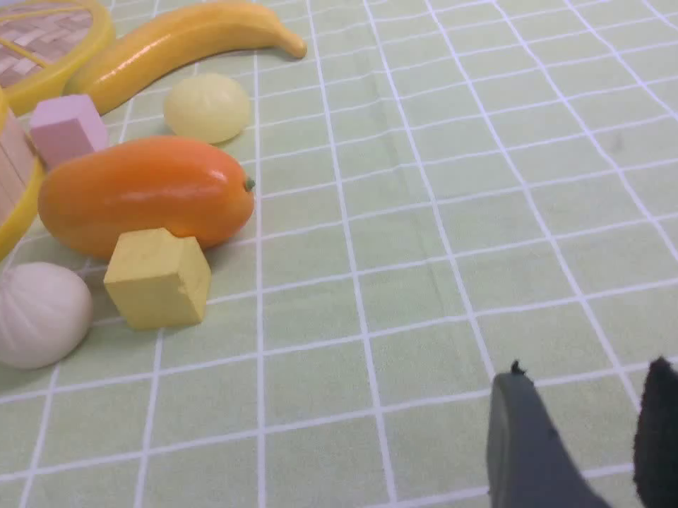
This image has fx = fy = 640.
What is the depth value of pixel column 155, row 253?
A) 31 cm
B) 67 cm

A

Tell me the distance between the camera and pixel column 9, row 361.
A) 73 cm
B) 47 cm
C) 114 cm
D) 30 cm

D

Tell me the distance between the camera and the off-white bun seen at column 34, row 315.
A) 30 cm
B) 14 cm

A

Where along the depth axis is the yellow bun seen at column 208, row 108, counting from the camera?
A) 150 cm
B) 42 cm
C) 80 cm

B

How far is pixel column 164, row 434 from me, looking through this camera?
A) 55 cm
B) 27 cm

B

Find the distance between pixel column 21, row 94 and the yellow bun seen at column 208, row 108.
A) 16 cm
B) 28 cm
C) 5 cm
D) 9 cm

A

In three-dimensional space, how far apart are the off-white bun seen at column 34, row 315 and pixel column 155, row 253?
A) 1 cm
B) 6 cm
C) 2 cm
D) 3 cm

B

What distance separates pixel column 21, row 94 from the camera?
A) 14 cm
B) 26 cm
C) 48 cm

C

